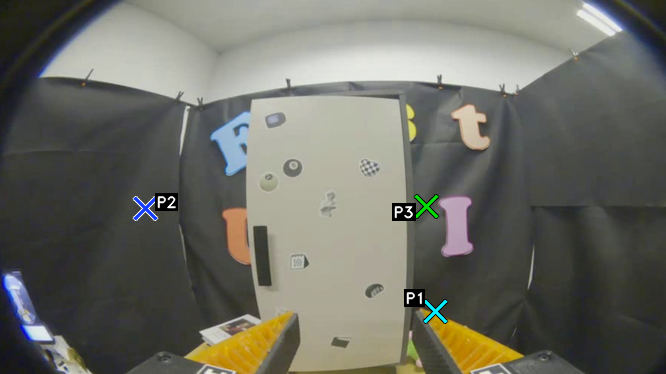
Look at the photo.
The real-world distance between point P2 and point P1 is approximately 157 cm.
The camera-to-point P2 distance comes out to 91 cm.
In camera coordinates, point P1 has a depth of 100 cm.
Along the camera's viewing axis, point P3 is 108 cm out.
